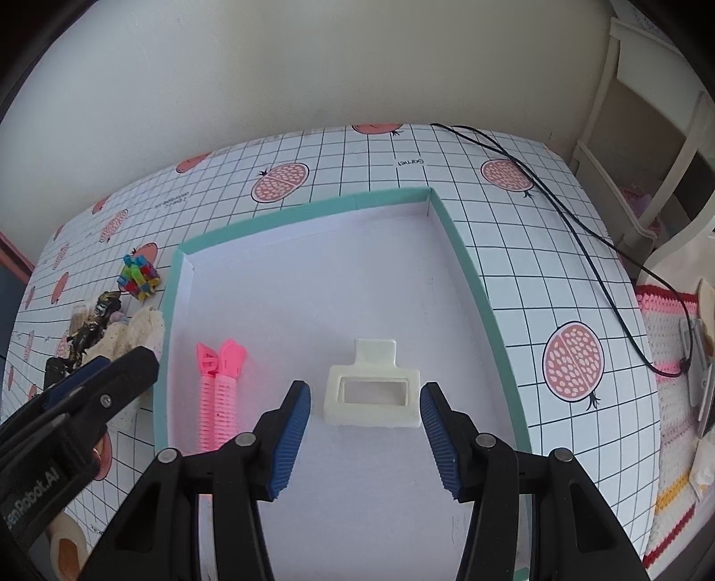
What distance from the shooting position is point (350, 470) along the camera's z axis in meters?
0.148

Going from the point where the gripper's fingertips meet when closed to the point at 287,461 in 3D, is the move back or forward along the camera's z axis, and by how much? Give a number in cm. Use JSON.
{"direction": "back", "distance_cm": 4.9}

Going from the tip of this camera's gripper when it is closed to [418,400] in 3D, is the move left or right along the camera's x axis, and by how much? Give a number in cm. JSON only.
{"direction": "right", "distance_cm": 2.7}

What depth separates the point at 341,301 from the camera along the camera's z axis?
0.196 metres

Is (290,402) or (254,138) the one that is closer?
(290,402)

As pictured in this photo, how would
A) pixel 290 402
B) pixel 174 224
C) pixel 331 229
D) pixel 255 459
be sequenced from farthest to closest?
1. pixel 174 224
2. pixel 331 229
3. pixel 290 402
4. pixel 255 459

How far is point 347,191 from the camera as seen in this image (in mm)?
252

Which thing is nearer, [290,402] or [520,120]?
[290,402]

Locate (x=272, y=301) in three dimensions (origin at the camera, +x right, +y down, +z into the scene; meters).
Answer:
(-0.069, -0.011, 0.200)

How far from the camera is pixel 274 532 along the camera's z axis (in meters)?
0.130

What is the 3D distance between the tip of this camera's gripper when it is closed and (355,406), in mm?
13

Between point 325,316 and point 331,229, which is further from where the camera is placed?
point 331,229

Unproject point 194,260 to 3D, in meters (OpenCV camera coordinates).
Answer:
(-0.157, -0.051, 0.218)

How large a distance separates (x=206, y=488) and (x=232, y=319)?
153mm

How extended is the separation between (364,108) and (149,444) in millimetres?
492

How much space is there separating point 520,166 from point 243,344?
1.164 feet

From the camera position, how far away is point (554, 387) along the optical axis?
15.9cm

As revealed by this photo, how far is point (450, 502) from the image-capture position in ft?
0.438

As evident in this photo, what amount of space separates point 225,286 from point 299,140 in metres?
0.231

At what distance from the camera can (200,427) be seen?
14.0cm

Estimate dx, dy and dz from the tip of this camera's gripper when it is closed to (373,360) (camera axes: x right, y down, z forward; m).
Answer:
(0.005, -0.012, 0.021)

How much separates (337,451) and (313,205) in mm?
181

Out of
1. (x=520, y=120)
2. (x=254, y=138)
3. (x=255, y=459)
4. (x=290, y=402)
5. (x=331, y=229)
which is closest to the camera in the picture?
(x=255, y=459)

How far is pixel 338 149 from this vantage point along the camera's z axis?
11.36 inches

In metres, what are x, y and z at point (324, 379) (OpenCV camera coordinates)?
(-0.025, 0.041, 0.173)

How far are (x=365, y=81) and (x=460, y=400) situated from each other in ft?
1.371

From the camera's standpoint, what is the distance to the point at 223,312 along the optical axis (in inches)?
7.88
